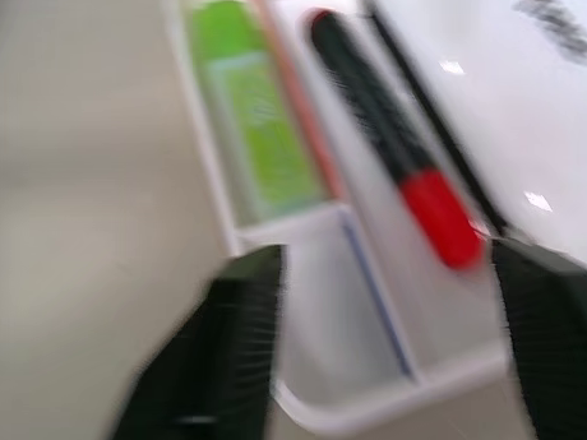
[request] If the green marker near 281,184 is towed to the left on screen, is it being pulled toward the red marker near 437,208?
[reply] no
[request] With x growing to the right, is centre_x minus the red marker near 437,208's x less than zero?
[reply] yes
